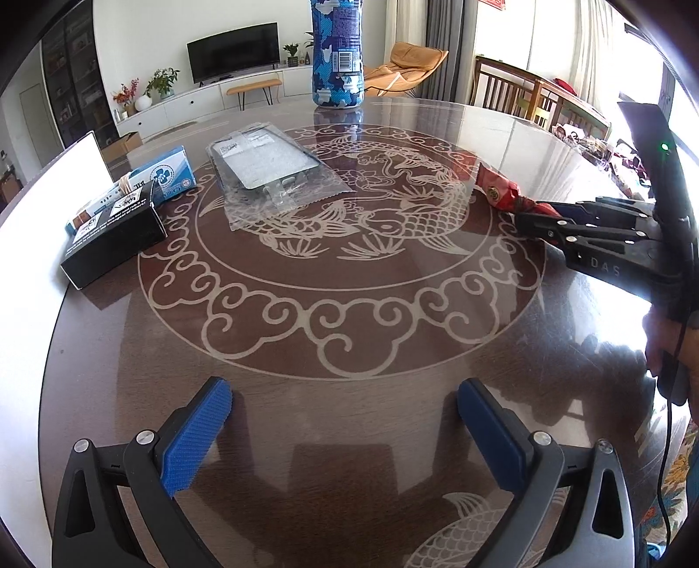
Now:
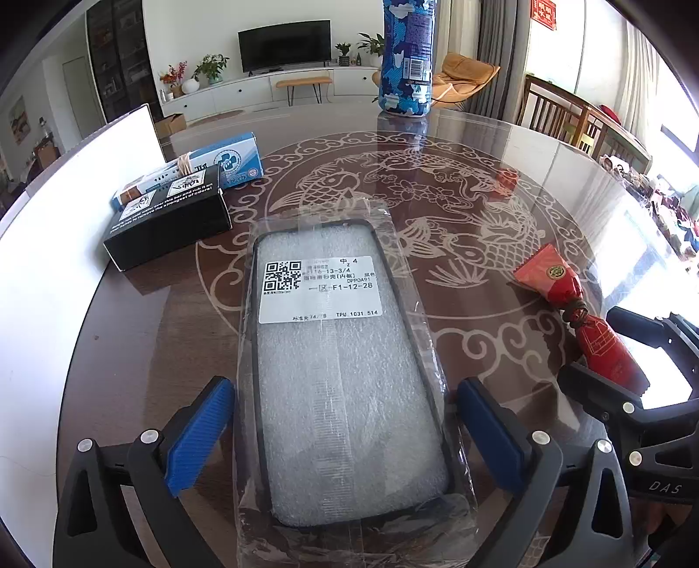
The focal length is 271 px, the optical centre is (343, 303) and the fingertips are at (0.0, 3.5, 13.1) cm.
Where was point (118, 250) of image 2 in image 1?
[73, 270]
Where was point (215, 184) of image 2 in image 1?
[148, 199]
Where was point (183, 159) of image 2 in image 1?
[123, 180]
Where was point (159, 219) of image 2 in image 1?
[104, 237]
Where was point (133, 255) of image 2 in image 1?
[87, 273]
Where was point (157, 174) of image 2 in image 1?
[103, 196]
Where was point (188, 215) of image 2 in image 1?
[126, 230]
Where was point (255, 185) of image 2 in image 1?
[189, 194]
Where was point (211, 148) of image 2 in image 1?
[147, 165]
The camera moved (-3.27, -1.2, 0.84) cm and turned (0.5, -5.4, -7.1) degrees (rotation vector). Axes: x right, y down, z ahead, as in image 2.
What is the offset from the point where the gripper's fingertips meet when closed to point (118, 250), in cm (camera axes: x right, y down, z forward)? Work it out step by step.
Same point in image 1: (73, 270)
Lens distortion: too large to triangulate
Depth ~ 14.5 cm
Right of the camera ~ -16.5 cm
Down from the camera ~ -3.9 cm
Offset = (right, down, depth) - fingertips = (-16.5, -3.9, 14.5) - (0.0, 3.5, 13.1) = (-16.5, -7.4, 1.4) cm
Would closing now pinch that exact spot? no
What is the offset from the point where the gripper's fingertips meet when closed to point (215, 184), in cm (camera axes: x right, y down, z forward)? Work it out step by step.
Same point in image 1: (148, 199)
Lens distortion: too large to triangulate
Depth ~ 15.8 cm
Right of the camera ~ -8.8 cm
Down from the camera ~ -8.2 cm
Offset = (right, down, depth) - fingertips = (-8.8, -8.2, 15.8) - (0.0, 3.5, 13.1) = (-8.8, -11.7, 2.7) cm
Would closing now pinch that exact spot? no
